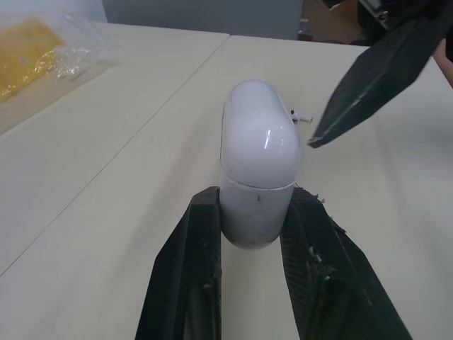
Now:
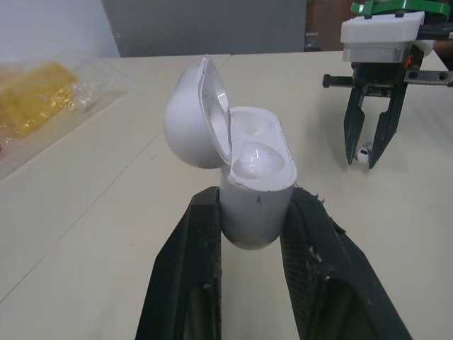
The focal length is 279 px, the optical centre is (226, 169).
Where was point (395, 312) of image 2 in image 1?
on the gripper
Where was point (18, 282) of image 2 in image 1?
out of view
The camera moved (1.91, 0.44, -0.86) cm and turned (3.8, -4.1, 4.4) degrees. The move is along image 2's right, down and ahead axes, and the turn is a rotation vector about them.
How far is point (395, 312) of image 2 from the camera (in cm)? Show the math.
Match in image 1: it moves with the camera, so can't triangulate
Depth by eye ≈ 5.5 cm
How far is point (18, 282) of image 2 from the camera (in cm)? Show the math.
Match in image 1: out of view, so can't triangulate
Depth by eye ≈ 22.1 cm
